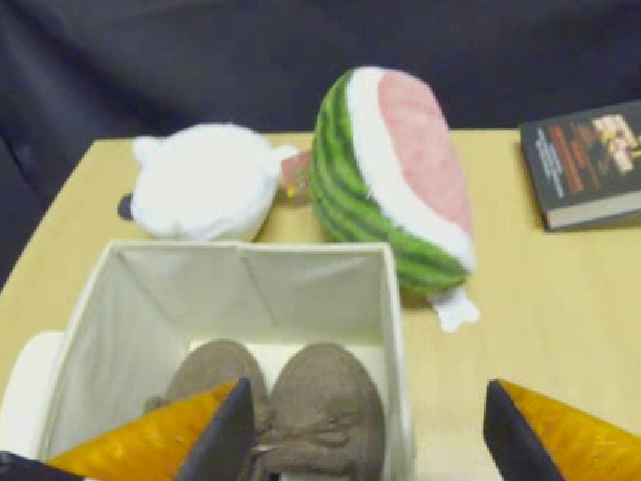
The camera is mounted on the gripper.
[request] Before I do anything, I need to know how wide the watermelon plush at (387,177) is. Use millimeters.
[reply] Roughly 139 mm
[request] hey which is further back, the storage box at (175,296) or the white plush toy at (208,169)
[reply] The white plush toy
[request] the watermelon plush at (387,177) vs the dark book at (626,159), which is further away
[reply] The dark book
